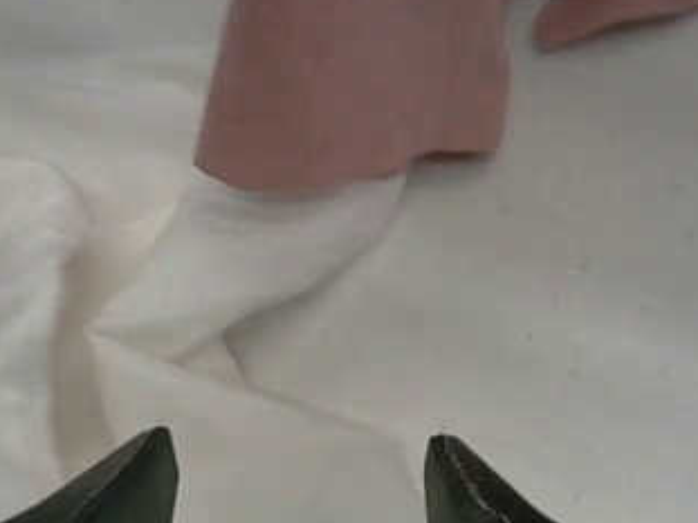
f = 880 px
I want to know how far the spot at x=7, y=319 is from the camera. 332 millimeters
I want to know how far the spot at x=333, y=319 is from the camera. 368 millimeters
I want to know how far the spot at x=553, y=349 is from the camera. 358 millimeters
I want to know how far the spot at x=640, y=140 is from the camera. 397 millimeters
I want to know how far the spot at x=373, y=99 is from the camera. 315 millimeters
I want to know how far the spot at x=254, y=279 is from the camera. 366 millimeters
